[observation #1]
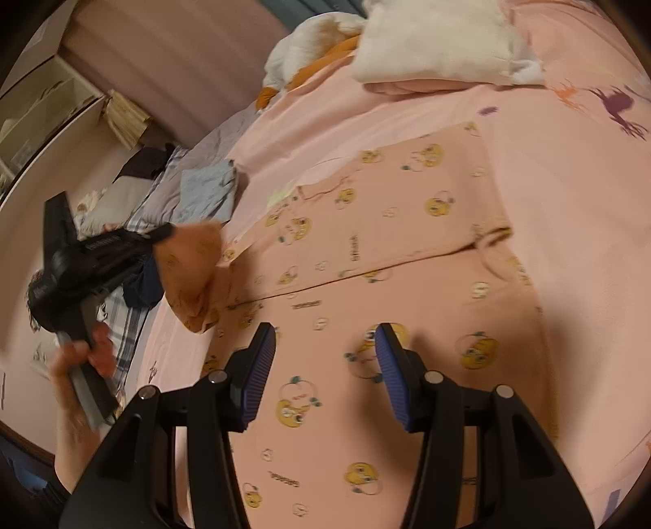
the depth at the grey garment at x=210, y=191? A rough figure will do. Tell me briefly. Close to 58 cm.
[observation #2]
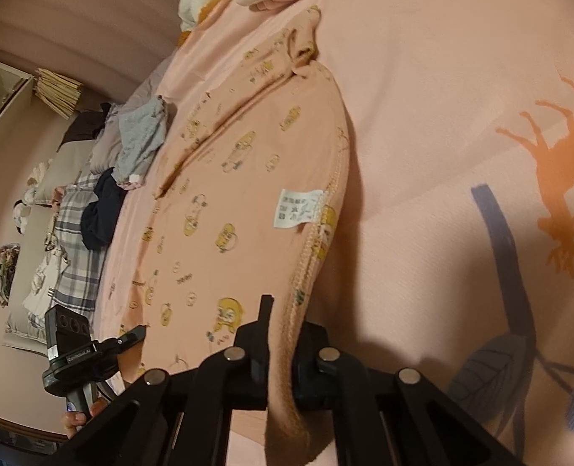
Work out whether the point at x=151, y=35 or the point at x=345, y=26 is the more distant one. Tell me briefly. The point at x=151, y=35, by depth.
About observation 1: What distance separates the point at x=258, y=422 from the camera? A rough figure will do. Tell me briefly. 19 cm.
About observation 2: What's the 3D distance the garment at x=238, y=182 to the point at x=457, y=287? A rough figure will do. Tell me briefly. Just about 18 cm.
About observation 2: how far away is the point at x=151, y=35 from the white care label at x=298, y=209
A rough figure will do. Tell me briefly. approx 160 cm
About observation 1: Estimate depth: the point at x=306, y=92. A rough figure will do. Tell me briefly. About 44 cm.
